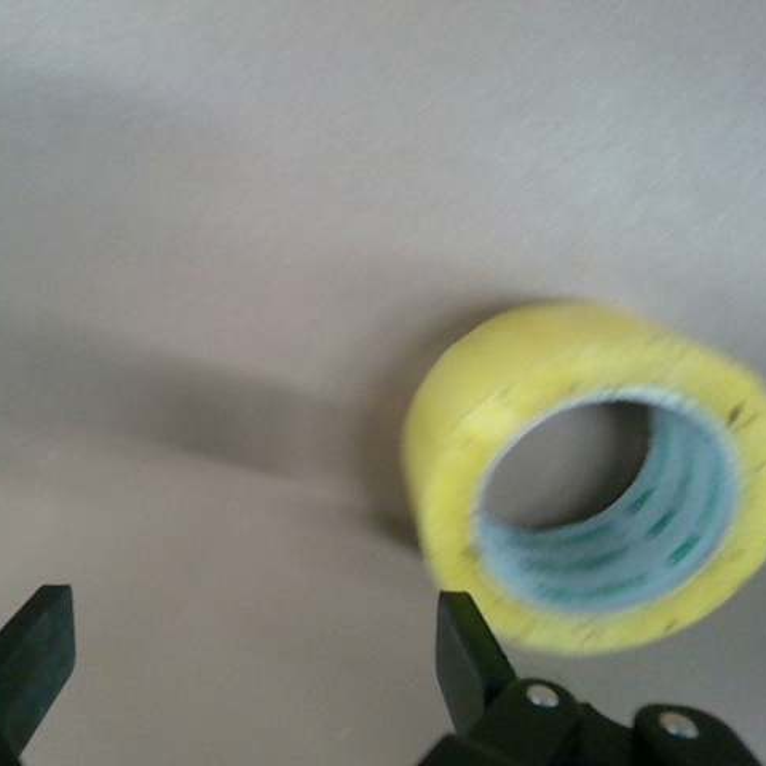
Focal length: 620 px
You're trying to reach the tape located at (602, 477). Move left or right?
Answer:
Right.
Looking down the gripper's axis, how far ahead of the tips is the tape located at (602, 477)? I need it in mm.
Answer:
67 millimetres.
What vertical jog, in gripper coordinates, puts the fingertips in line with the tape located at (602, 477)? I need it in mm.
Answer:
Up 24 millimetres.
